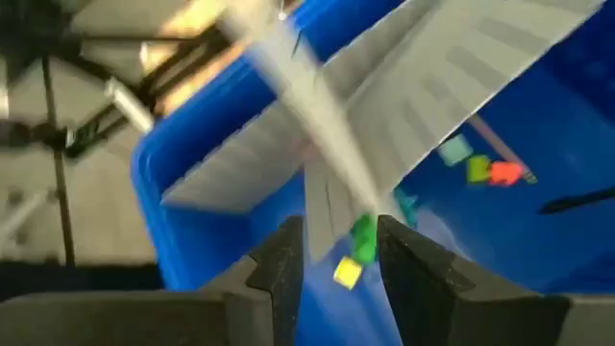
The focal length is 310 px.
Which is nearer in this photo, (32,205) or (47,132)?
(47,132)

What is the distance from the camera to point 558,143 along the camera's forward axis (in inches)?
16.25

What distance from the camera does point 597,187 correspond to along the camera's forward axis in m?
0.39

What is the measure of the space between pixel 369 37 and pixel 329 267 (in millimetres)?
331

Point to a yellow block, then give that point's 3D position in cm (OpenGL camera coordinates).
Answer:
(347, 273), at (5.1, -14.8, -46.2)

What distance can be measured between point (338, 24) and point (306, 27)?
0.05 m

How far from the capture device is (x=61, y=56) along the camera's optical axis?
0.54m

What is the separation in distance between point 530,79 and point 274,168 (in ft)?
1.29

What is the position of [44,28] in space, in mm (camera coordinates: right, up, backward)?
(-437, 236, -499)

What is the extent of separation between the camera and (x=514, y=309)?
4.3 cm

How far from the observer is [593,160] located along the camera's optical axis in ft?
1.30

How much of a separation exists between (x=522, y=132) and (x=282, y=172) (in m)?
0.35

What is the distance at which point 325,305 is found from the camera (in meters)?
0.47

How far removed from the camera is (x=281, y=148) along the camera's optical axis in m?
0.45

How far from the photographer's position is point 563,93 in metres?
0.42

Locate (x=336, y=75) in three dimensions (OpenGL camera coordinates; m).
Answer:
(0.029, 0.118, -0.373)

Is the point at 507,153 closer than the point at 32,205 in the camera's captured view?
Yes

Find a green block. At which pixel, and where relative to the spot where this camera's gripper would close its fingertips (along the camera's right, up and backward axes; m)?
[362, 240], offset (0.058, -0.074, -0.318)

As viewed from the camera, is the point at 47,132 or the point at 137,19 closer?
the point at 47,132
